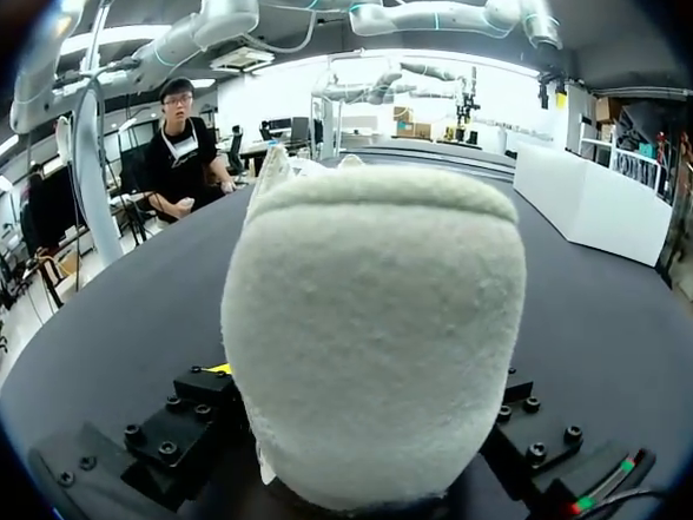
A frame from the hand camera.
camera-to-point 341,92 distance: 5.1 ft
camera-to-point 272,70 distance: 13.2 ft
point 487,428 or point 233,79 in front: point 487,428
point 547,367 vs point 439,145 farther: point 439,145
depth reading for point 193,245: 1.0 ft
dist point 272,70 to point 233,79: 3.3 ft
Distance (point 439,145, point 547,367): 6.9 ft
